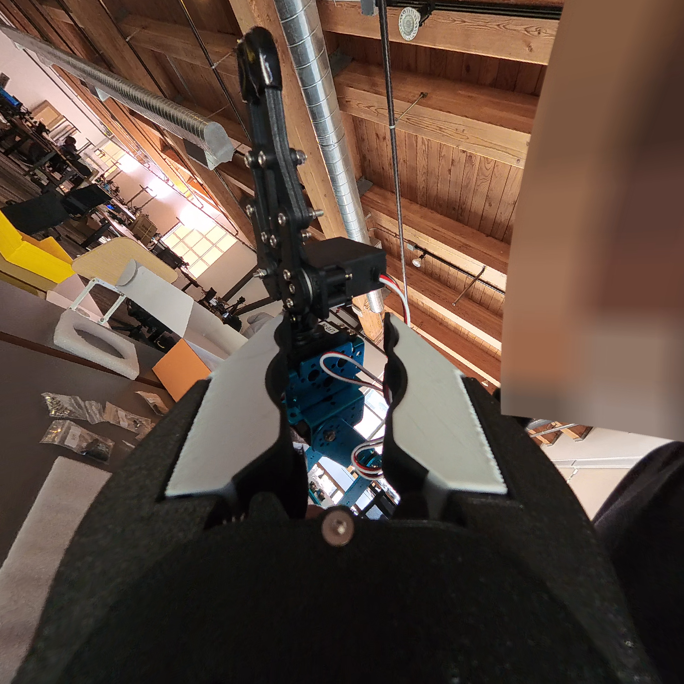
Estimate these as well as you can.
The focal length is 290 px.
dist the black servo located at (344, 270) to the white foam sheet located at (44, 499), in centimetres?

30.1

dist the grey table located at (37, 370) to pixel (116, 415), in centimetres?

9.8

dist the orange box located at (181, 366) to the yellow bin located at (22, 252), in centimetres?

109.1

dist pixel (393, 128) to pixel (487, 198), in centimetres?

111.8

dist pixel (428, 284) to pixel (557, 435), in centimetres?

345.0

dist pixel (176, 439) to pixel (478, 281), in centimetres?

395.0

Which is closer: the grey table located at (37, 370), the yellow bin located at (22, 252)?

grey table

